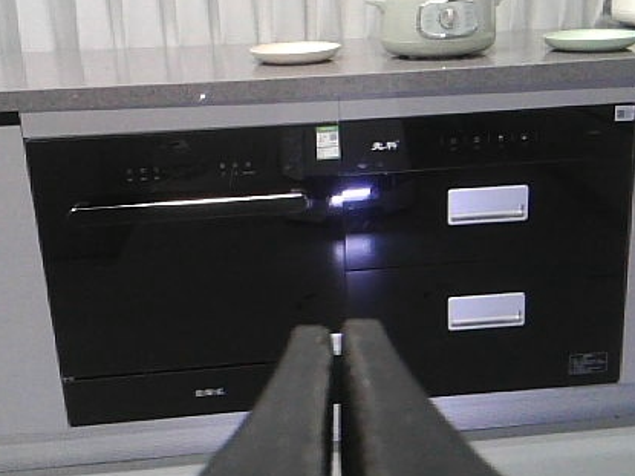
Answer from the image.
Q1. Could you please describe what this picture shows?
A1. A dark gripper reaches toward glossy black built-in kitchen appliances set beneath a countertop that holds shallow dishes and a pale green pot.

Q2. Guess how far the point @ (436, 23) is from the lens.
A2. 146cm

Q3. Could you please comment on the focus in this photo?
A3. Appliances fairly clear, gripper in the foreground blurry.

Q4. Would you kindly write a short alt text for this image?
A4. Black built-in appliances under a kitchen counter, seen from behind a gripper.

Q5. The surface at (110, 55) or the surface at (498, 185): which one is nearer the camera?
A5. the surface at (498, 185)

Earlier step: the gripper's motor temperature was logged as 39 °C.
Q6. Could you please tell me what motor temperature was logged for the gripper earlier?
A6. The logged motor temperature was 39 °C.

